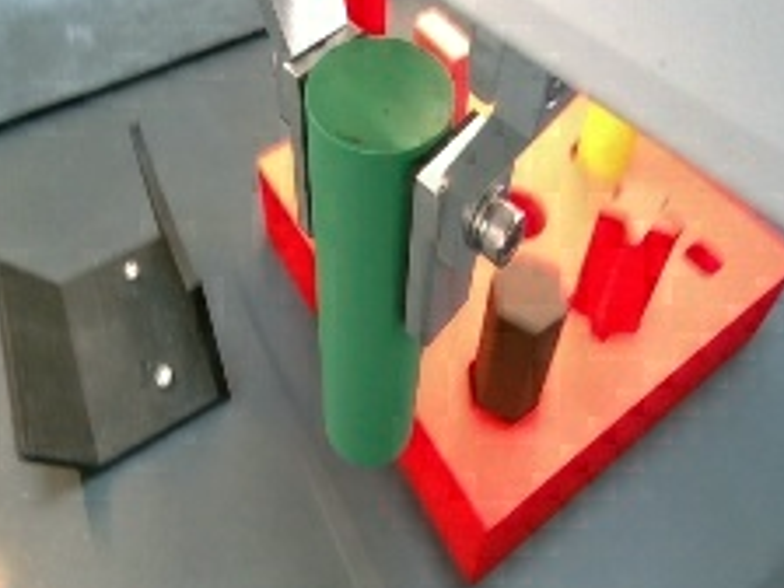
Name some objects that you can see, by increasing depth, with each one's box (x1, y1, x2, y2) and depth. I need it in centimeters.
1. brown hexagonal peg: [472, 256, 567, 424]; 21.9 cm
2. yellow peg: [578, 102, 637, 182]; 31.6 cm

